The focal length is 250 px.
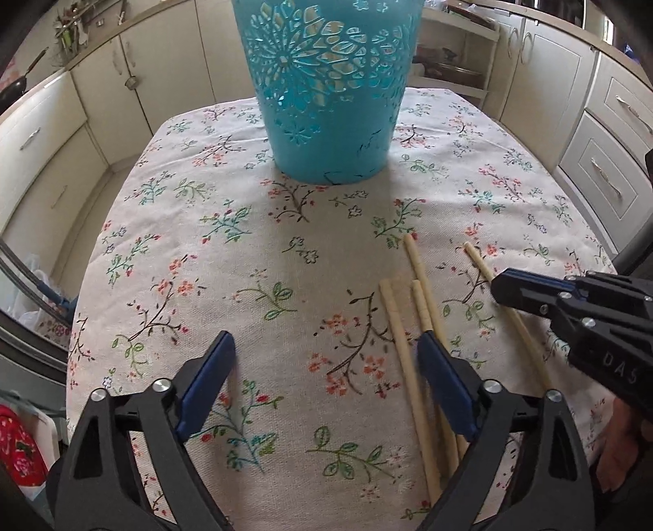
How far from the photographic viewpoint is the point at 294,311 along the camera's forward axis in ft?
0.421

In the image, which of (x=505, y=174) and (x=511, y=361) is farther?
(x=505, y=174)

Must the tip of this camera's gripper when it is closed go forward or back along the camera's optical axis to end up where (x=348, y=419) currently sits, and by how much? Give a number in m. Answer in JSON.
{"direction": "back", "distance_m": 0.033}

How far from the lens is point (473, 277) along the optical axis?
0.448 feet

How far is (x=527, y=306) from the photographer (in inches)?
3.84

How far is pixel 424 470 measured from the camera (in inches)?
3.11

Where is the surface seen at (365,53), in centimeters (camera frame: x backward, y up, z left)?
(-9.5, 11.1, -2.1)

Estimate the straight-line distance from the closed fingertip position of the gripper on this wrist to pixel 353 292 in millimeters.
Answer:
26

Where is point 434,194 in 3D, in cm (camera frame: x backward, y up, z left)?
(-17.8, 5.6, -8.6)

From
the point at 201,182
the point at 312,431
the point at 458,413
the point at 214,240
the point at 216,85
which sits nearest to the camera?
the point at 458,413

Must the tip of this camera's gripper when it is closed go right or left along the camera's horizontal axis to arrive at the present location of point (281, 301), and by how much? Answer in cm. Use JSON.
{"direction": "left", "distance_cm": 2.3}

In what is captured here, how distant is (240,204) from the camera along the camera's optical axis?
173 millimetres

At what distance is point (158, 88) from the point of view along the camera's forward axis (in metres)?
0.704

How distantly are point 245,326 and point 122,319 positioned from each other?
0.297ft

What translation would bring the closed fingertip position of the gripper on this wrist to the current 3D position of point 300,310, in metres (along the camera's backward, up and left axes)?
(0.001, 0.011, 0.013)

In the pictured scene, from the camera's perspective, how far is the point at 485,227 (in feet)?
0.520

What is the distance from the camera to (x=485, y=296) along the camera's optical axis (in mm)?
129

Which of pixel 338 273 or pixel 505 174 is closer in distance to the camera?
pixel 338 273

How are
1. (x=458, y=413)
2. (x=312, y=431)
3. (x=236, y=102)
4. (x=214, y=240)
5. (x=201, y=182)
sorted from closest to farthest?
1. (x=458, y=413)
2. (x=312, y=431)
3. (x=214, y=240)
4. (x=201, y=182)
5. (x=236, y=102)

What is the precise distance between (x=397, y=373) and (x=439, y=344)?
1.00 inches

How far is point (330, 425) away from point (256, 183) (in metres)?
0.173

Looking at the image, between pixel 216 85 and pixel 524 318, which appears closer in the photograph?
pixel 524 318

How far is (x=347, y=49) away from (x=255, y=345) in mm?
159

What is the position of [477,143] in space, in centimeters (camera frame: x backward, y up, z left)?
(-22.7, 14.1, -17.7)

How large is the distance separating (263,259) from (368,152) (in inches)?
4.06

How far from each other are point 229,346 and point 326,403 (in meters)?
0.052

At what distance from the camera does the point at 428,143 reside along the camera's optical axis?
0.721ft
